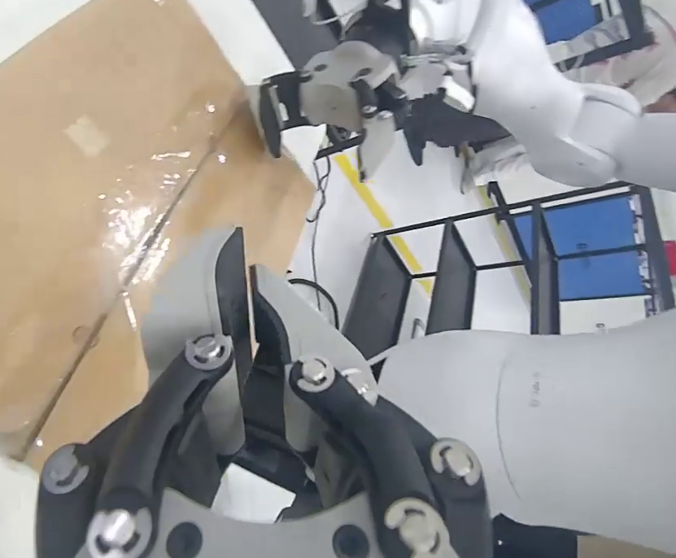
[INFO] the surface at (460,514) observed depth (centimeters): 6.9
[INFO] foreground pick, the surface at (629,536) vs the surface at (562,20): surface at (629,536)
[INFO] 3D dist the surface at (402,220) to the surface at (320,71) (centimeters): 210.4
